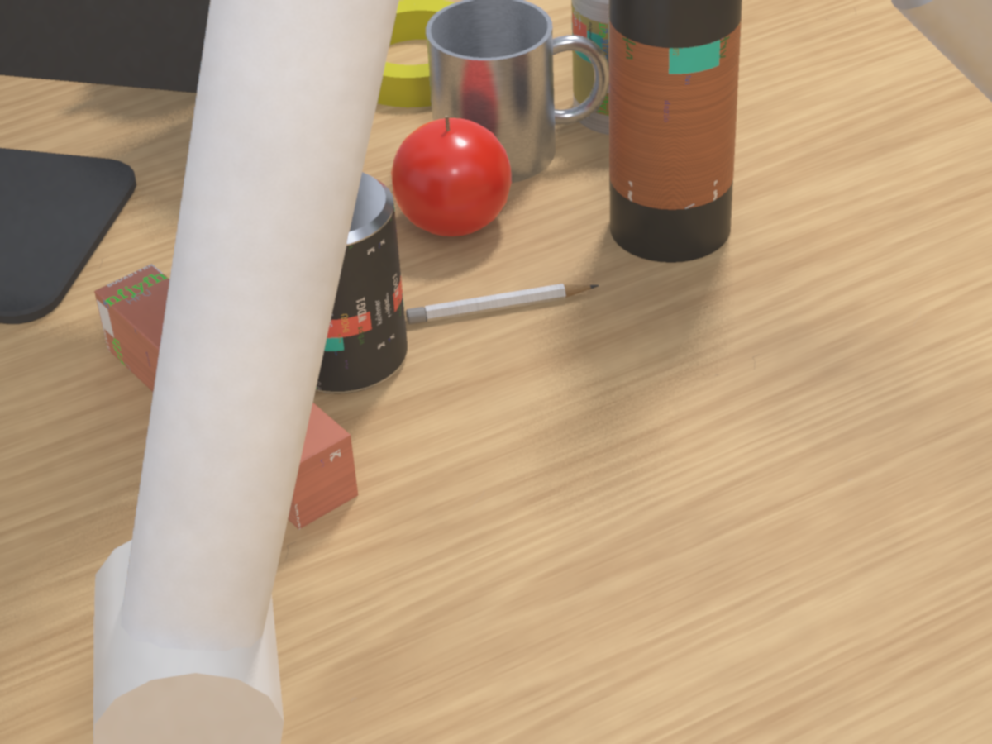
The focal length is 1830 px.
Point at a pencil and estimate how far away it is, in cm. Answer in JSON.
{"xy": [493, 302], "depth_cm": 108.6}
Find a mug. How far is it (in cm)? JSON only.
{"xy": [507, 81], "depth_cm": 114.4}
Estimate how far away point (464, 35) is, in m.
1.204
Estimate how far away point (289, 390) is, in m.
0.589
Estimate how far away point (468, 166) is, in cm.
110.6
